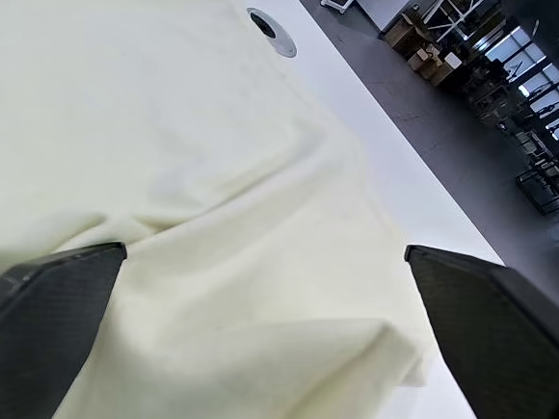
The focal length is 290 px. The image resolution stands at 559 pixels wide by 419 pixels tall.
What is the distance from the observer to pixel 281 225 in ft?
0.527

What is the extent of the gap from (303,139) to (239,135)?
0.202 ft

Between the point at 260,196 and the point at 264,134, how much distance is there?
2.30 inches

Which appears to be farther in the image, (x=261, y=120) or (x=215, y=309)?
(x=261, y=120)

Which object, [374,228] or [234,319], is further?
[374,228]

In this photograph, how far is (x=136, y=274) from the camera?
0.097 metres

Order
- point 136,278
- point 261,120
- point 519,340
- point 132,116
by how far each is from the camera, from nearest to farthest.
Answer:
point 519,340
point 136,278
point 132,116
point 261,120

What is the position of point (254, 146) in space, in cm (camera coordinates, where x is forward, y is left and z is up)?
(18.5, 1.5, 3.9)

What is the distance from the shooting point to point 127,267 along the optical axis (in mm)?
96

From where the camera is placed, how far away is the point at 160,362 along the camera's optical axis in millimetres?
82

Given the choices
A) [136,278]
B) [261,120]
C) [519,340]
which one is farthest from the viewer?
[261,120]

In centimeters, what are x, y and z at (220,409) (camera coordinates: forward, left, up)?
(8.3, 1.8, -6.0)

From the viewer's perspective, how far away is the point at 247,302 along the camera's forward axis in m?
0.116

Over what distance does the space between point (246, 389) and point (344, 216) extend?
0.457 feet

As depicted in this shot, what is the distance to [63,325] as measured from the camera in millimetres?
64

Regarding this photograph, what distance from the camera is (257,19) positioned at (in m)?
0.301

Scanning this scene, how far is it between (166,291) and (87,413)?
0.130ft

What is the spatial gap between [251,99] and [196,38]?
0.057m

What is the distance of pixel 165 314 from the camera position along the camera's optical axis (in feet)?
0.305

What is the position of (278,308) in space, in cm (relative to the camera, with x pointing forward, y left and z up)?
(12.3, 0.1, -4.3)

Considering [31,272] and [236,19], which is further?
[236,19]

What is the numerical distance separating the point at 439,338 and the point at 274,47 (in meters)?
0.287

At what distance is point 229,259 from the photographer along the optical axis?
12.6 cm
